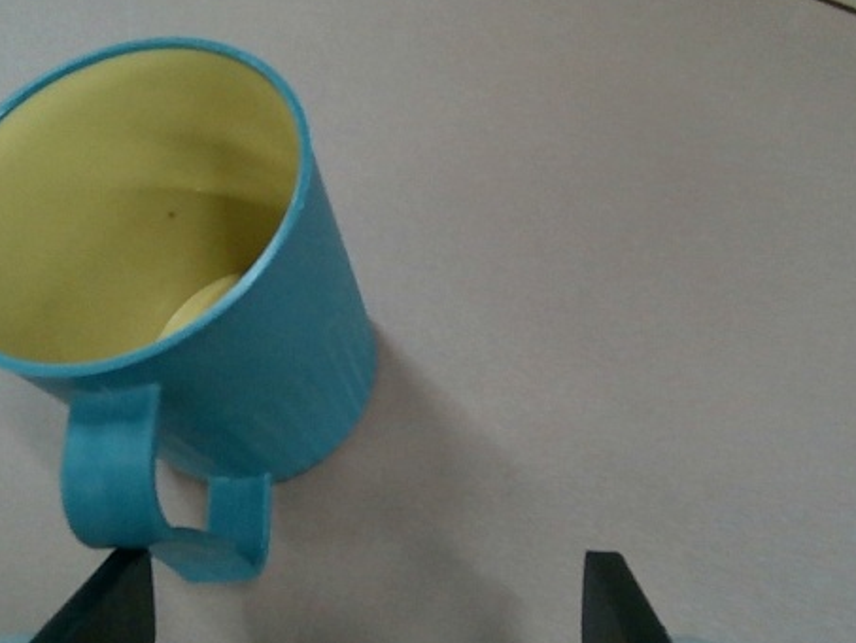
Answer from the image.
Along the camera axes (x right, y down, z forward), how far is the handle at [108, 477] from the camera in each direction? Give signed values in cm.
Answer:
(-5.3, 2.8, 12.8)
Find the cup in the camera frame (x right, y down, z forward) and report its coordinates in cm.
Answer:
(-7.6, -1.8, 19.8)
